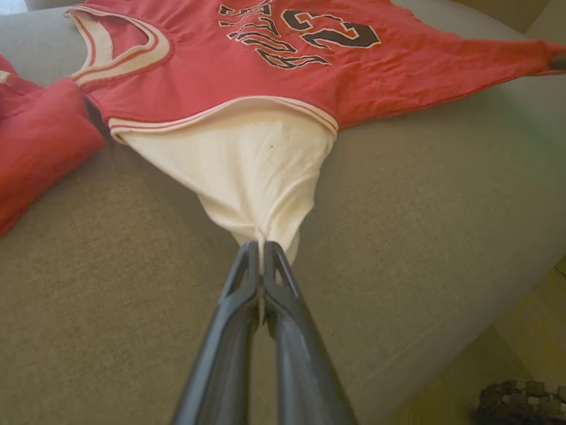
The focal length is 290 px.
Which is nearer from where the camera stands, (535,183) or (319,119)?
(319,119)

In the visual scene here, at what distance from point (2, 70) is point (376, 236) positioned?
286 millimetres

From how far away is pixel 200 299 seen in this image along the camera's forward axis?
0.151 meters

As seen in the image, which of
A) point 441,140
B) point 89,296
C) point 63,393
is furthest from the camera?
point 441,140

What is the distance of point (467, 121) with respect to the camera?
302mm

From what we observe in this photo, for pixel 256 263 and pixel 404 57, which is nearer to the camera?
pixel 256 263

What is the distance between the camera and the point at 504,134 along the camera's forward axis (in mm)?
311

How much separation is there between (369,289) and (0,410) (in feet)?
0.645

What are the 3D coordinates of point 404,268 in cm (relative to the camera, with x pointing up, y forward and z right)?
(-3.9, 20.1, 8.3)

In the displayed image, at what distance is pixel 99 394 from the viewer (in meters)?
0.118

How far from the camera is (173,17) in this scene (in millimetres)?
285

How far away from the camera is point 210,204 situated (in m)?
0.139

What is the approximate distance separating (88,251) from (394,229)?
0.195 m

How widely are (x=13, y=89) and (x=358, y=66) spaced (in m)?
0.274

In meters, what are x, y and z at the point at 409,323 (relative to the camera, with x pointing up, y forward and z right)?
(-0.072, 0.189, 0.082)

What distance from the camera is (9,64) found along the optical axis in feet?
0.620

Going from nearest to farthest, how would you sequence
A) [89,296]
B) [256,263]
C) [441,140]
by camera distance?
[256,263] → [89,296] → [441,140]

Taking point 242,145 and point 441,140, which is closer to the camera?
point 242,145

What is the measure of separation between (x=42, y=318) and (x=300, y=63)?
267mm

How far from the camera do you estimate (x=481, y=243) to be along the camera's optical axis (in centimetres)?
23.7

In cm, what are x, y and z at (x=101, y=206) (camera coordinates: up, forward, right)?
(0.4, 16.0, -10.6)

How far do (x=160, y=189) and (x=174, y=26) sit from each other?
7.99 inches

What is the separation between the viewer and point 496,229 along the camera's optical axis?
0.249 m
